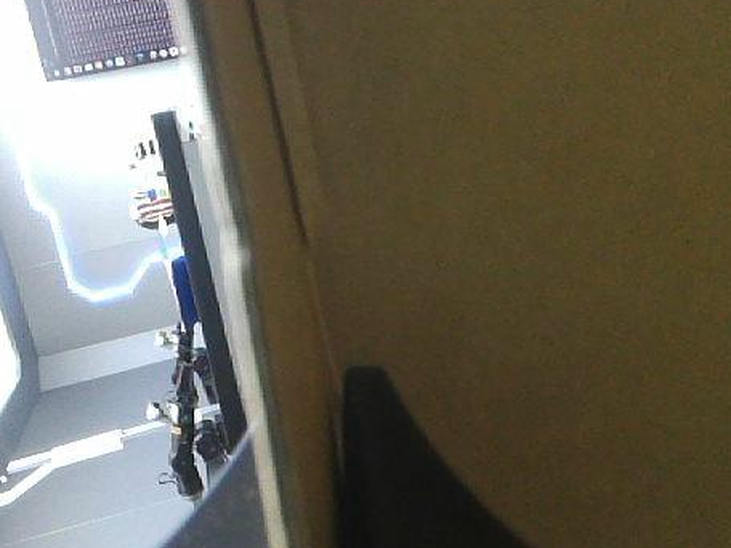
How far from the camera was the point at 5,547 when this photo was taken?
126.44 inches

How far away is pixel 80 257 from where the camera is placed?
3.926 metres

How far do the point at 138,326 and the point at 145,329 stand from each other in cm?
3.8

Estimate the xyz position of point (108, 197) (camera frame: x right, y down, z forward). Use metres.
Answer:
(-1.274, -0.377, 3.860)

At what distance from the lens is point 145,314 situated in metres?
4.143

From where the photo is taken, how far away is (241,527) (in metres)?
0.077

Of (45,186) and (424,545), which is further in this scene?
(45,186)

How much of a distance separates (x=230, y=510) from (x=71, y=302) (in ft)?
13.710

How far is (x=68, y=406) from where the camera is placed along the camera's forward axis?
3950mm

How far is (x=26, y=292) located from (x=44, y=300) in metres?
0.093

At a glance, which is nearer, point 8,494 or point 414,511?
point 414,511

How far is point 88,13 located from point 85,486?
2.112 meters

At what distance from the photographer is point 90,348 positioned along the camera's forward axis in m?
4.095

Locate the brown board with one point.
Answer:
[590,119]

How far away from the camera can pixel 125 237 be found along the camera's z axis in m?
3.962

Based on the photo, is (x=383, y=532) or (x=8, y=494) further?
(x=8, y=494)

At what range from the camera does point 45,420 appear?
3.855 metres

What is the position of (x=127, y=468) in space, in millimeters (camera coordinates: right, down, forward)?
(-1063, 867, 3570)
